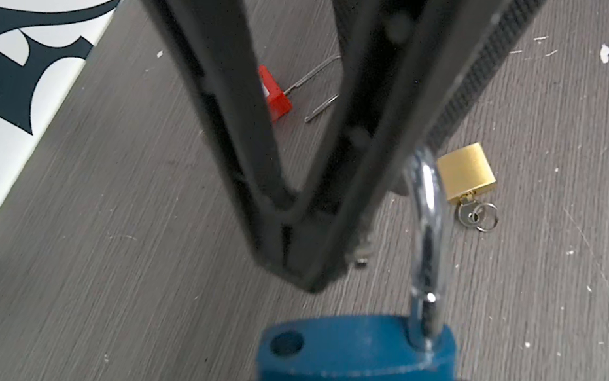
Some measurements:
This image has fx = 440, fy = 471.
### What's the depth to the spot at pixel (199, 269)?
Around 0.328 meters

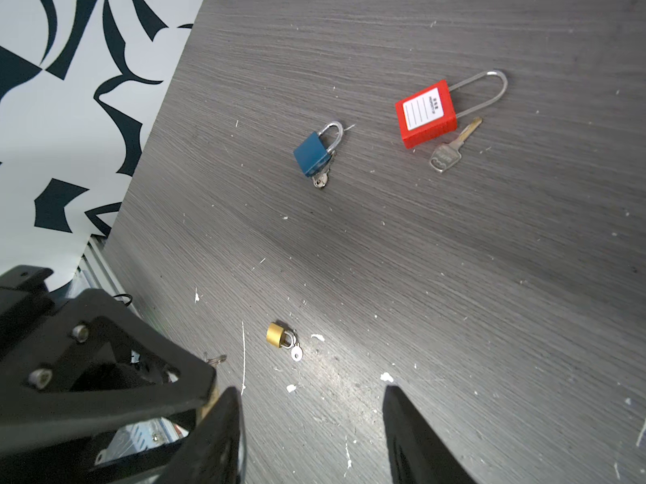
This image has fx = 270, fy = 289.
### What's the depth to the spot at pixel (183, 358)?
Around 0.127 meters

